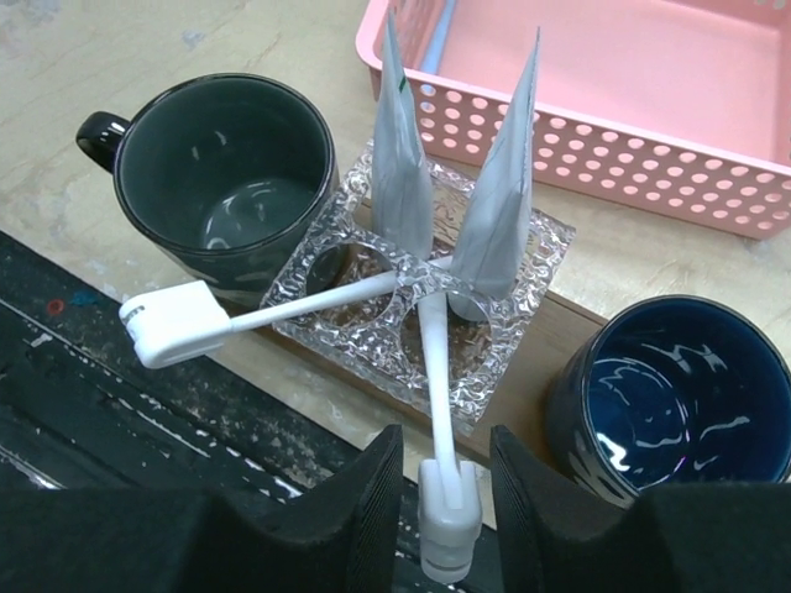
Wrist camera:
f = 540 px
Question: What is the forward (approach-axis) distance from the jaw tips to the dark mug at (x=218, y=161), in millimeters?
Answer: 172 millimeters

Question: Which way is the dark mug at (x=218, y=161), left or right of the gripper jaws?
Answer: left

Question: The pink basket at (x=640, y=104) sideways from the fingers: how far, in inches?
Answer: right: 5.6 inches

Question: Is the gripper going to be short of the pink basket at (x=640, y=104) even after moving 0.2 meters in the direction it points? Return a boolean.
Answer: true

